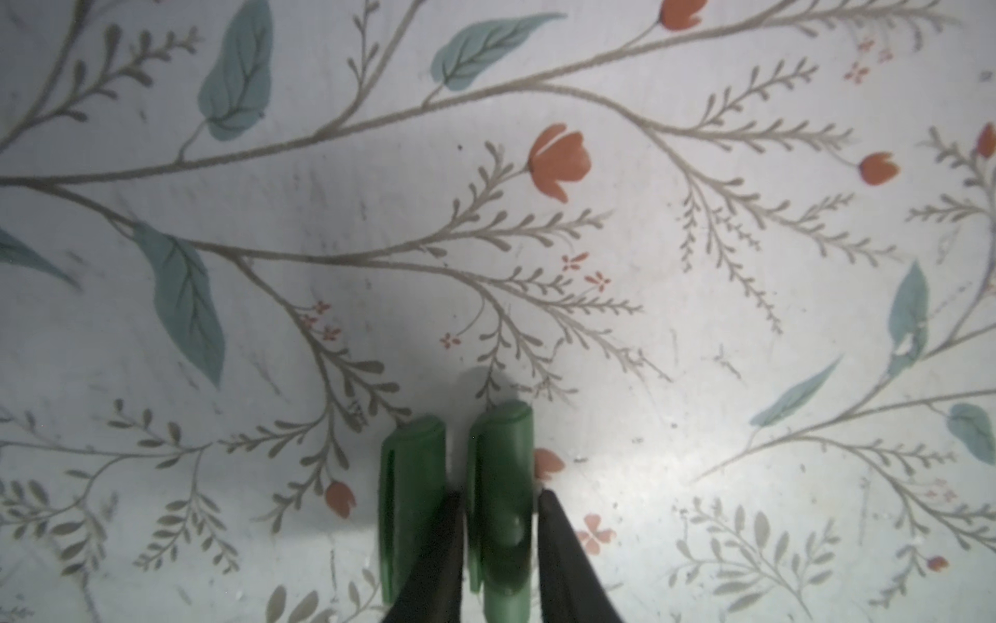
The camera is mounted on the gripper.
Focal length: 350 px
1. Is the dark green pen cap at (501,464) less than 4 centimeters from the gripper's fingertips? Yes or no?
yes
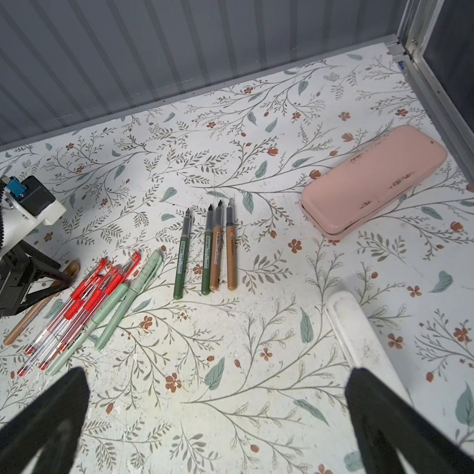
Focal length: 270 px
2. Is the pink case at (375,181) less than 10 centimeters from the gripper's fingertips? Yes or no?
no
